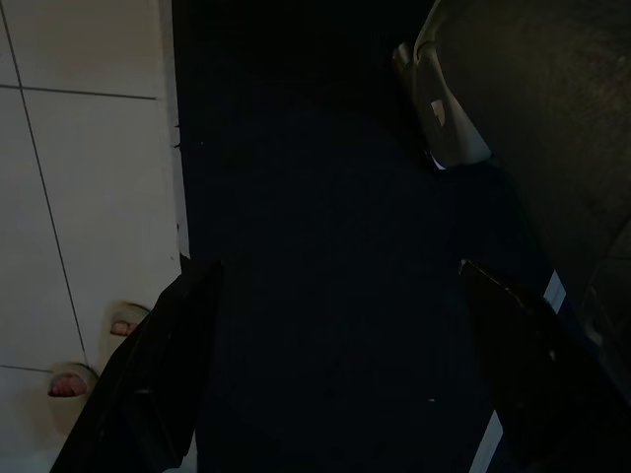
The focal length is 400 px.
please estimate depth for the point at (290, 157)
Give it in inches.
roughly 22.4 inches

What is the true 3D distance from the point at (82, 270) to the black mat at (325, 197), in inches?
roughly 17.7 inches

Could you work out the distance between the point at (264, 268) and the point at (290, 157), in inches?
roughly 7.2 inches

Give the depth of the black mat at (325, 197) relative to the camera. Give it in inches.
roughly 23.1 inches

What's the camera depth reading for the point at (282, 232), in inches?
roughly 24.1 inches

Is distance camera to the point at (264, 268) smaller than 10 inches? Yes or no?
no

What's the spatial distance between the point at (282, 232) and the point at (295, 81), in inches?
roughly 8.5 inches

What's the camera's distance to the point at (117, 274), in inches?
roughly 27.0 inches

